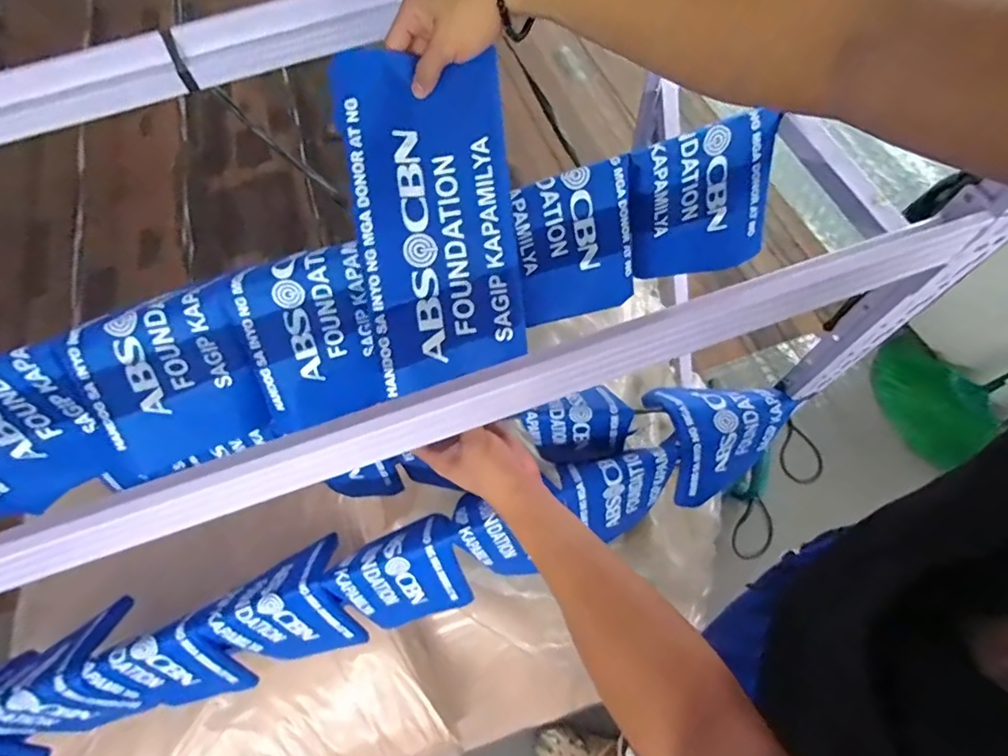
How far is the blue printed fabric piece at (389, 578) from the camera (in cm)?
69.3
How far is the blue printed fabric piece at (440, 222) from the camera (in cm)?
45.6
